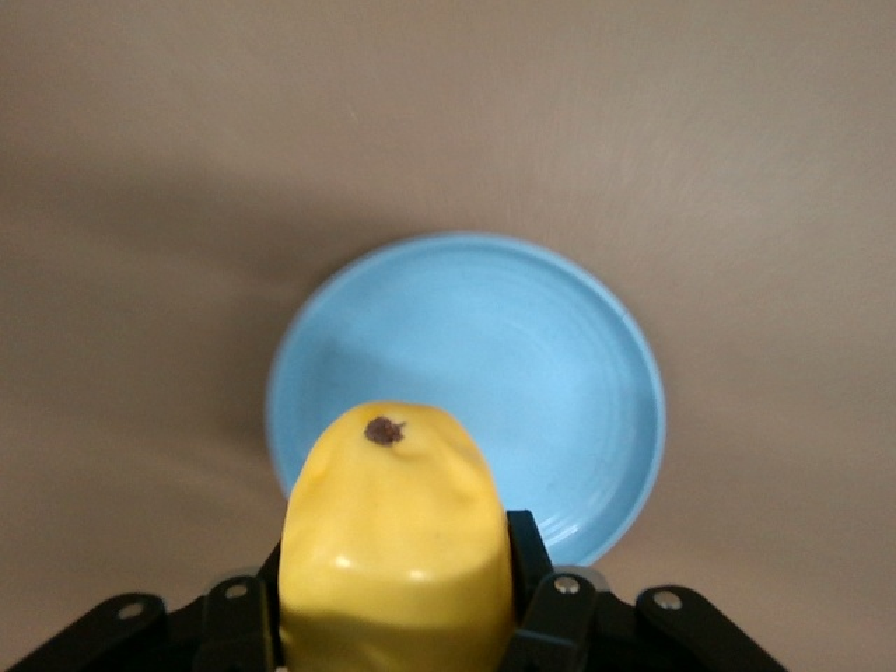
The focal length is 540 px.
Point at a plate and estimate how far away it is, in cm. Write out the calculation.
Location: (486, 328)
Edges: (286, 336), (664, 434)
Apparent span = √((664 - 286)² + (434 - 336)²) = 390 px
Physical span ≈ 18.7 cm
Depth = focal length · physical span / apparent span = 540 · 18.7 / 390 = 25.9 cm
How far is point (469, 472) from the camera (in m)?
0.135
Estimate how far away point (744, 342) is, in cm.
27.2
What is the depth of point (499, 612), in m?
0.124
